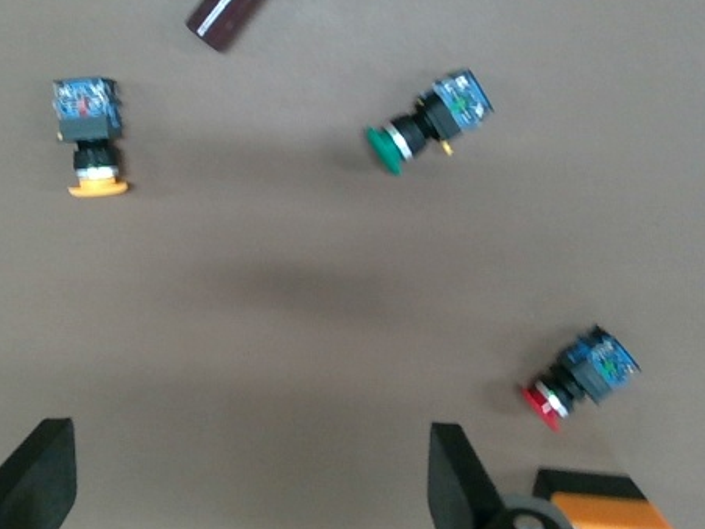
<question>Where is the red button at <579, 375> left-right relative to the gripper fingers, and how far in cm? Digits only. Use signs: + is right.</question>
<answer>21.7</answer>
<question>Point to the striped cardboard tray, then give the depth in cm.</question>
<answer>not in view</answer>
